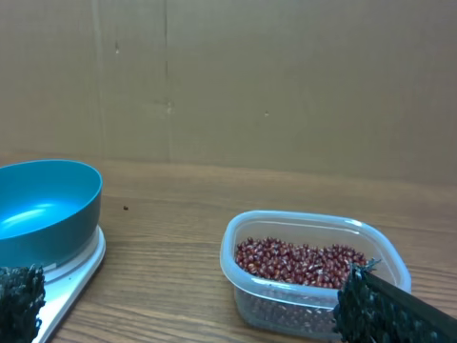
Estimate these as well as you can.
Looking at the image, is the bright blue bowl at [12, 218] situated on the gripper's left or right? Pretty sure it's left.
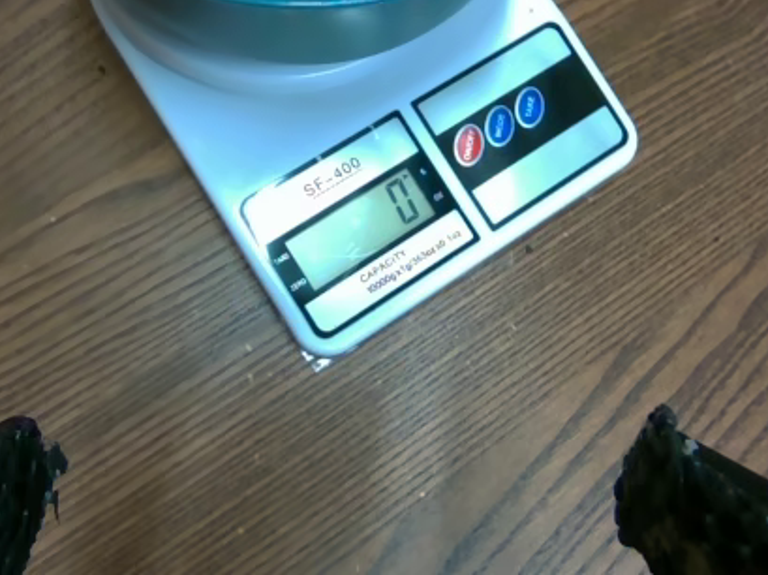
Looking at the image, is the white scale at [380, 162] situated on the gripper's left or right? Pretty sure it's right.
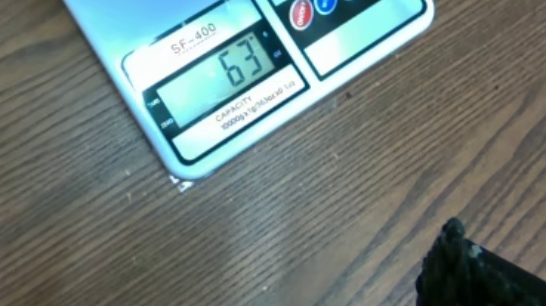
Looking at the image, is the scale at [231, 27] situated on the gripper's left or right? Pretty sure it's right.
